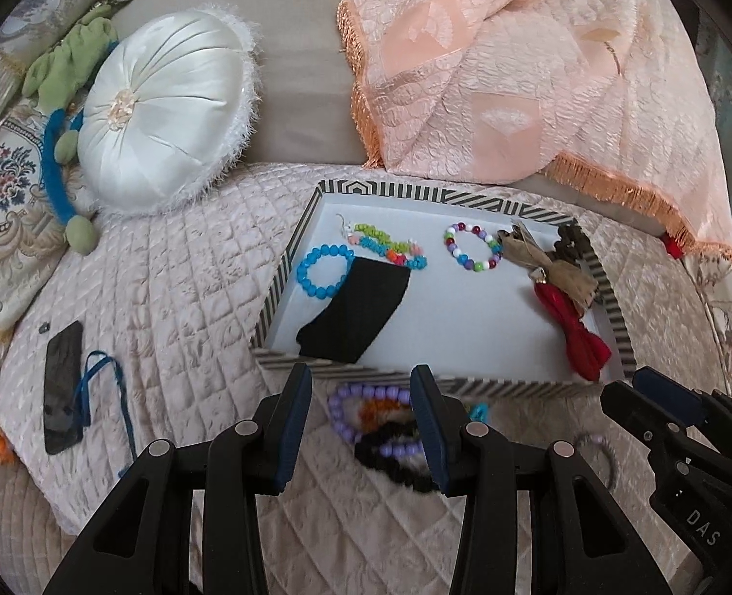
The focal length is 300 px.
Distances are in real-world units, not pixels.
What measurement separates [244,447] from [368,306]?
16.9cm

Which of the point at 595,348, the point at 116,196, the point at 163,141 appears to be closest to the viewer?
the point at 595,348

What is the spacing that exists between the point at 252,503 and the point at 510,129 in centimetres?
45.9

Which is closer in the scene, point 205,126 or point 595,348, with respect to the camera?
point 595,348

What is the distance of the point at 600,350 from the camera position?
20.6 cm

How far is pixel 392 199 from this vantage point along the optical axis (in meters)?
0.34

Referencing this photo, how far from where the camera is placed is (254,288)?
283mm

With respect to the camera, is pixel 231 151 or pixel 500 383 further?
pixel 231 151

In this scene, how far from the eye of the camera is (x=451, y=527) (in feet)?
0.49

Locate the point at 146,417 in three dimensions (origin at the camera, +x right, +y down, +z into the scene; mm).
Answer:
(-180, 98, 183)

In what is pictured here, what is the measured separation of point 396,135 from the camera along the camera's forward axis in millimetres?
386

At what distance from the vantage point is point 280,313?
25.1cm

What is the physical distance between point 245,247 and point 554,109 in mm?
446

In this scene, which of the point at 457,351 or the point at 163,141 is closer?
the point at 457,351

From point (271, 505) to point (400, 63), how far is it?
481 mm

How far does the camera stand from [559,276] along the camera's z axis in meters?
0.25

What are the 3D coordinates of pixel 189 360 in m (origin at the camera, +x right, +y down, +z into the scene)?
(-0.156, 0.055, 0.229)

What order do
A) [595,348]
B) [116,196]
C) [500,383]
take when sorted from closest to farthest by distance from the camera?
[500,383] < [595,348] < [116,196]

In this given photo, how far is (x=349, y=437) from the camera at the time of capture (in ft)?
0.62

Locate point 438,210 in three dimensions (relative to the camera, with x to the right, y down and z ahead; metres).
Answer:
(0.087, -0.105, 0.342)

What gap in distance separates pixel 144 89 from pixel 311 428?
49.7cm

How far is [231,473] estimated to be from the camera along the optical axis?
0.188 feet

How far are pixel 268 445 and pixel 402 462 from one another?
140 mm
